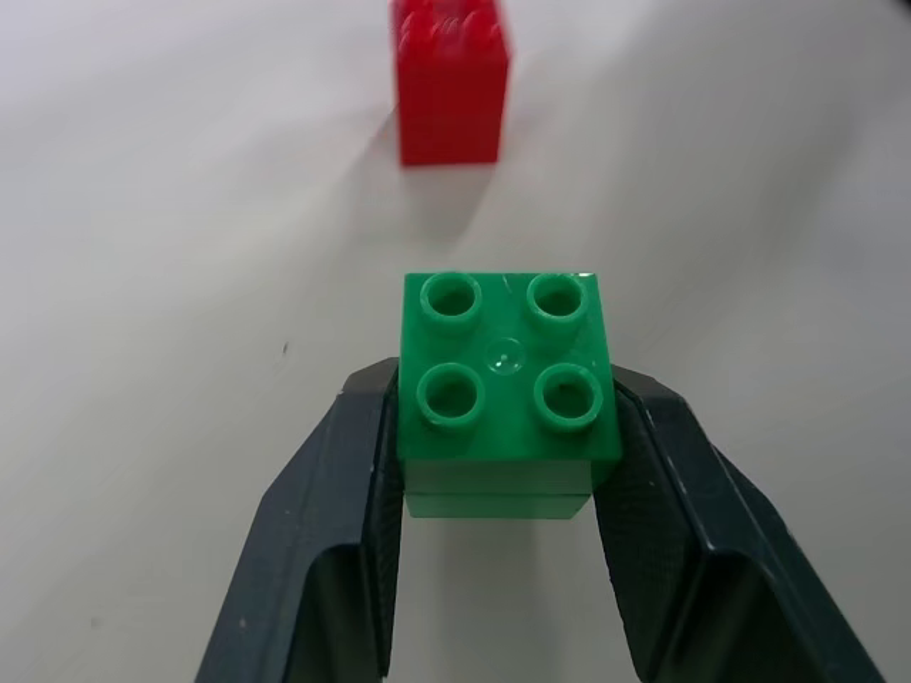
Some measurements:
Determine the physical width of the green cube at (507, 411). The green cube at (507, 411): about 3.1cm.
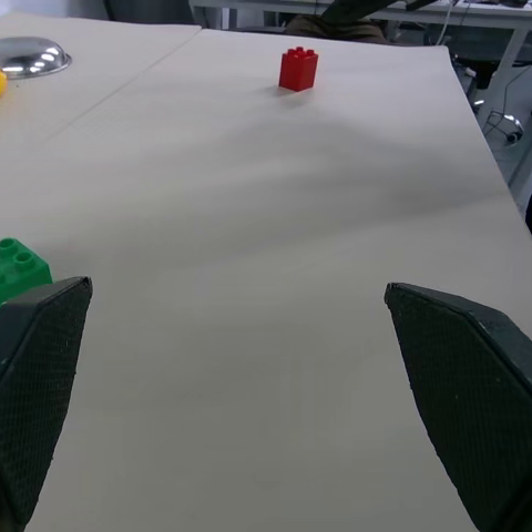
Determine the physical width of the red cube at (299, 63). The red cube at (299, 63): about 4.0cm.
